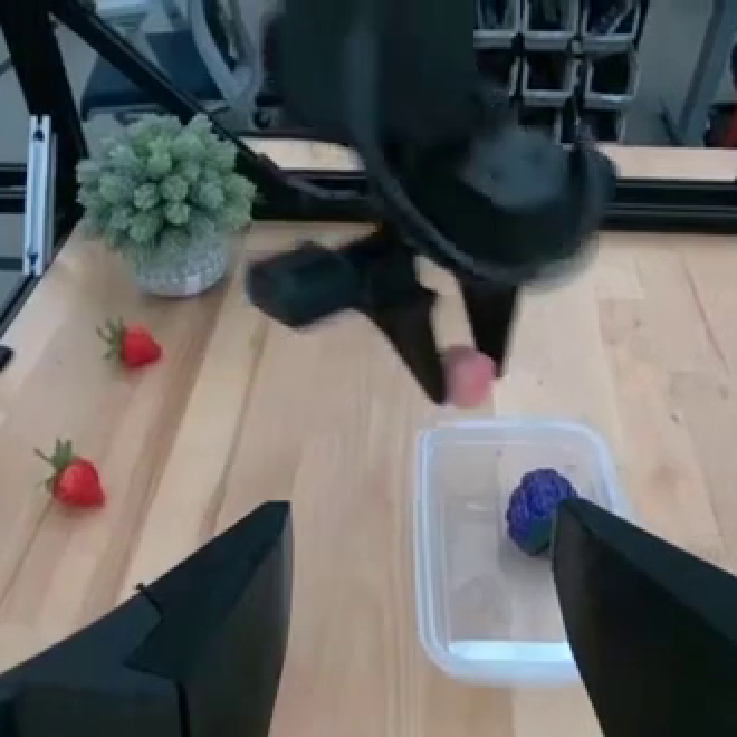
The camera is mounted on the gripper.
### Suppose the image is mirrored across its horizontal midline. Is the purple fruit at <534, 501> then right or left of centre?
right

### Taking the gripper as zero, is the purple fruit at <534, 501>'s sideways error toward the camera's right or left?
right

